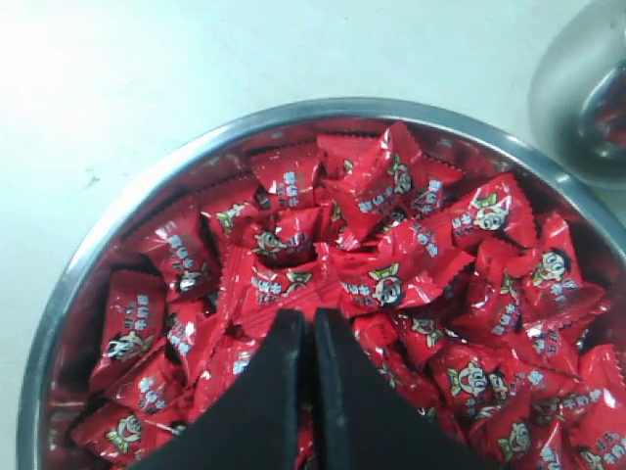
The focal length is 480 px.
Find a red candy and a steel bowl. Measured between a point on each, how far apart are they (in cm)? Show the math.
Red candy: pixel (135, 301), depth ≈ 18.8 cm
Steel bowl: pixel (66, 343), depth ≈ 17.5 cm
Offset in the image plane ≈ 2.4 cm
Depth offset = 18.8 - 17.5 = 1.3 cm
Straight-line distance = sqrt(offset in the image plane^2 + depth offset^2) = sqrt(2.4^2 + 1.3^2) = 2.7 cm
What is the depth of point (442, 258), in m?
0.177
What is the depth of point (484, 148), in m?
0.177
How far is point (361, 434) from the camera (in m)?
0.067
